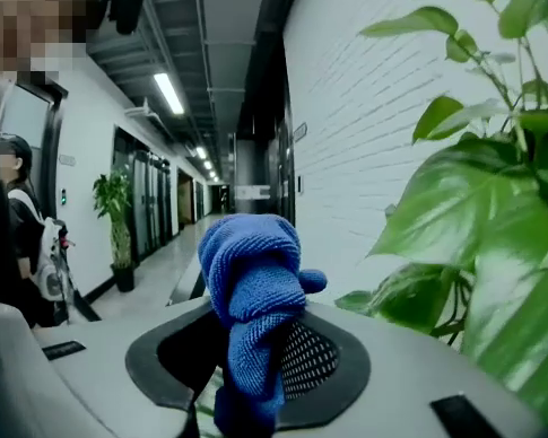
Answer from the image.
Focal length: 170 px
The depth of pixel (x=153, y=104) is 2.68 metres.
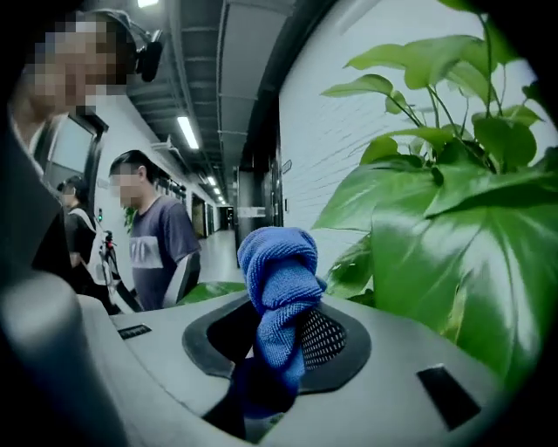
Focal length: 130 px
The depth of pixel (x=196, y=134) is 2.51 metres.
